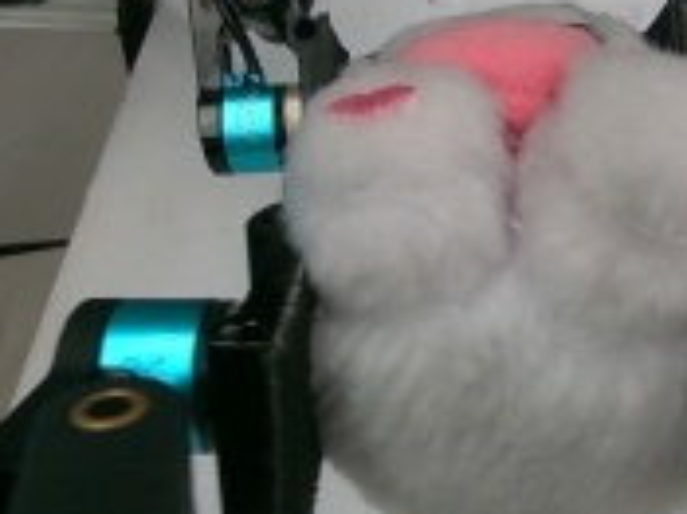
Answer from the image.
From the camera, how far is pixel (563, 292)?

7.5 cm

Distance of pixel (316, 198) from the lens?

7.9 cm

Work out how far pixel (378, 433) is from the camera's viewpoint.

7.8 cm

